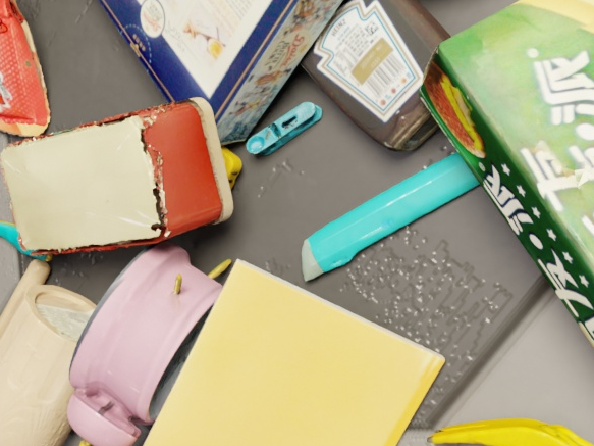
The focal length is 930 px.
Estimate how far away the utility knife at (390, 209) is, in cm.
59.3
